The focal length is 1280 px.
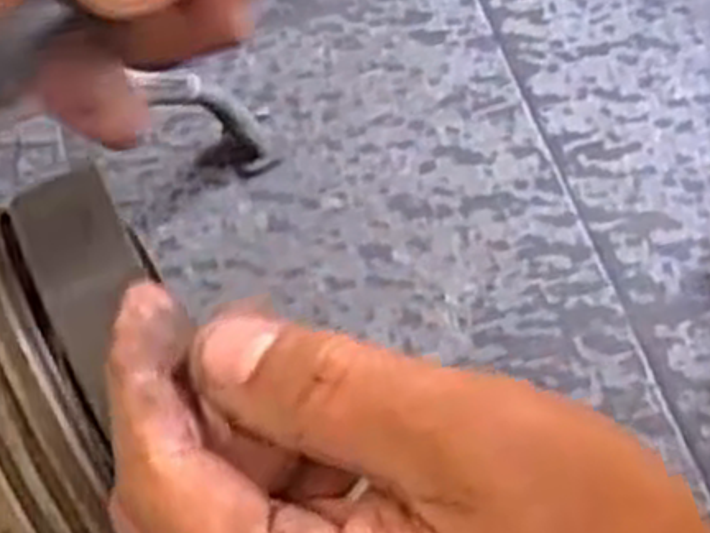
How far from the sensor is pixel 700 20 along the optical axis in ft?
2.743

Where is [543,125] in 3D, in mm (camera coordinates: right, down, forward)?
(120, -90, 815)

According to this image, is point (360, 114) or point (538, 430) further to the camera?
point (360, 114)

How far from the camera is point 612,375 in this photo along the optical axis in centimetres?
72.4

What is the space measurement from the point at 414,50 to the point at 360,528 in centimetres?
66.0

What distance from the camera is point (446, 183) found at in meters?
0.806

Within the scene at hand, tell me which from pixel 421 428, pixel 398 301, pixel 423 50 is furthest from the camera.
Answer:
pixel 423 50

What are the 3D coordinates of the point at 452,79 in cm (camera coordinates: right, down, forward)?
(6.5, -12.4, 84.6)

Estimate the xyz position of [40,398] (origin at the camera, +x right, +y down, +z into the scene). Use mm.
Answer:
(-74, 31, 308)

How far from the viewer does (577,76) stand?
83.1 cm

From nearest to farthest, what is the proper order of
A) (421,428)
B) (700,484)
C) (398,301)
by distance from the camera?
(421,428) < (700,484) < (398,301)

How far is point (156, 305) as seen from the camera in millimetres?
262

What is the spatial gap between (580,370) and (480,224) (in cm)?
11.5

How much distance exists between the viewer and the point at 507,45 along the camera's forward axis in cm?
85.1

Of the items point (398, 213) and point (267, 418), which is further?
point (398, 213)

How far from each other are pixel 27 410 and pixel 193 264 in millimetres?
495

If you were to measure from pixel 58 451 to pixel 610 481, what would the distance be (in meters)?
0.137

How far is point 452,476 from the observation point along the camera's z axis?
0.756 ft

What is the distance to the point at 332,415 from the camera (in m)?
0.236

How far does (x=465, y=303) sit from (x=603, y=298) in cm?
8.1

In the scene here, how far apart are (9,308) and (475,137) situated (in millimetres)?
529

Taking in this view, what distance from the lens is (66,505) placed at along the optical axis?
31.0 centimetres
